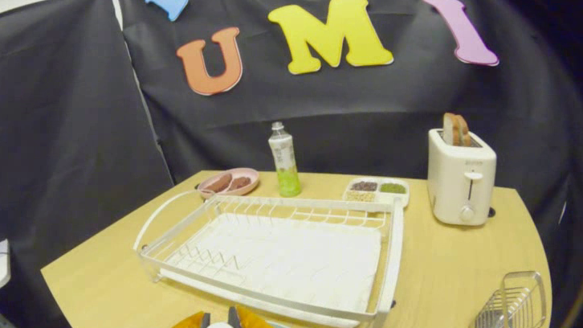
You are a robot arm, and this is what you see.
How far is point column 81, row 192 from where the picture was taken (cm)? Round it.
About 76 centimetres
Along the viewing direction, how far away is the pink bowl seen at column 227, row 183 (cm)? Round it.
About 81 centimetres
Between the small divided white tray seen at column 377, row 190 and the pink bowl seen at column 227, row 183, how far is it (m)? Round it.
About 0.46 metres
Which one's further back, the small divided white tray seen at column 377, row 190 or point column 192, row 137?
Point column 192, row 137
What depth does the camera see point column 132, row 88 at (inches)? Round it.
About 38 inches
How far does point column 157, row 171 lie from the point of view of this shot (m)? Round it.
About 1.08 metres
